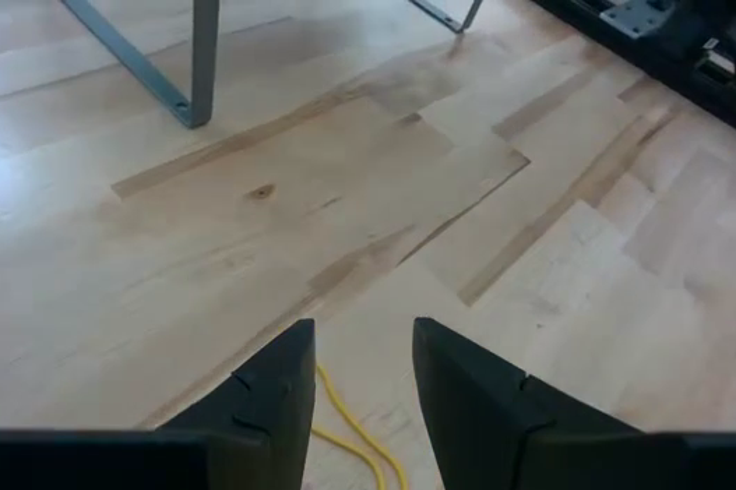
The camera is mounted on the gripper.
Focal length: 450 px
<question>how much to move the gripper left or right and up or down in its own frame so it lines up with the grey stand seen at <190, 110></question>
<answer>Move 9.2cm left and 4.5cm up.</answer>
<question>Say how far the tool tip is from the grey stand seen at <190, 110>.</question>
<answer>Estimated at 21.3cm.</answer>
